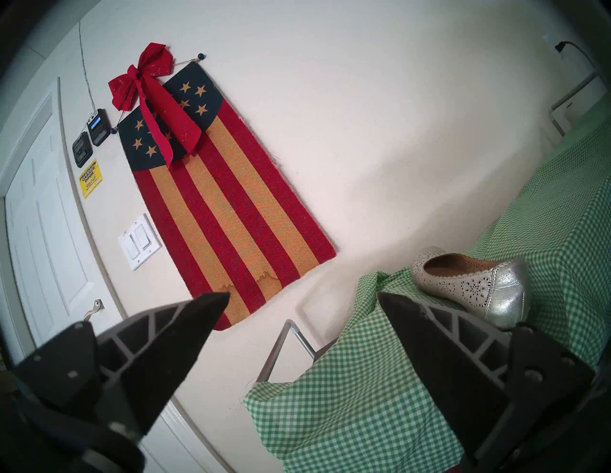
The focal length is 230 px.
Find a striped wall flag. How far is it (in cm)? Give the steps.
Pixel: (238, 233)
Opposite edges: (159, 233), (267, 156)
Apparent span = sqrt((267 - 159)^2 + (233 - 156)^2) = 133 px
Physical span ≈ 33.6 cm
Depth = focal length * physical span / apparent span = 230 * 33.6 / 133 = 58.1 cm
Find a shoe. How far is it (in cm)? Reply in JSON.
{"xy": [493, 289], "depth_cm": 20.1}
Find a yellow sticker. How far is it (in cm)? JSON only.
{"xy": [90, 178], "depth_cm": 64.0}
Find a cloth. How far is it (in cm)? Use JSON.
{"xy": [359, 413], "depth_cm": 17.6}
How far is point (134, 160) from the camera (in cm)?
60.5
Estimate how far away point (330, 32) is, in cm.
58.0
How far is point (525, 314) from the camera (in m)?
0.189
